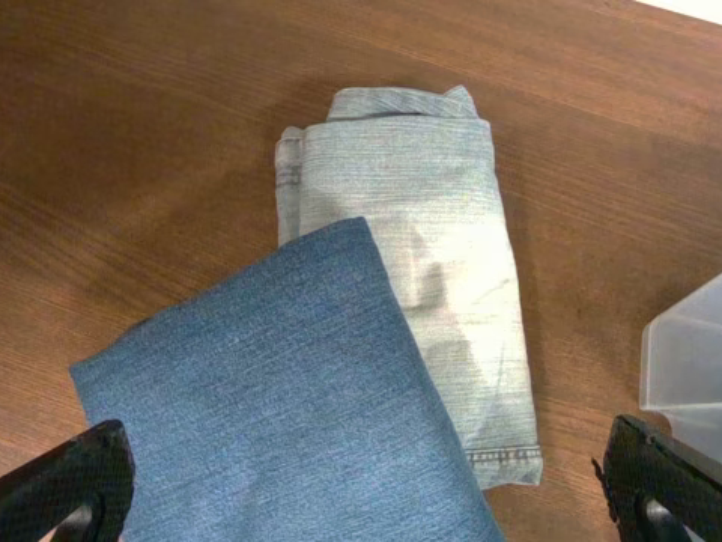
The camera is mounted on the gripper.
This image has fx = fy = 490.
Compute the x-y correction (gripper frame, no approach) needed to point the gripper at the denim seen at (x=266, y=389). 0.049 meters to the left, 0.078 meters down
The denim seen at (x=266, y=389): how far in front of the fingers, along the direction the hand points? around 0.112 meters
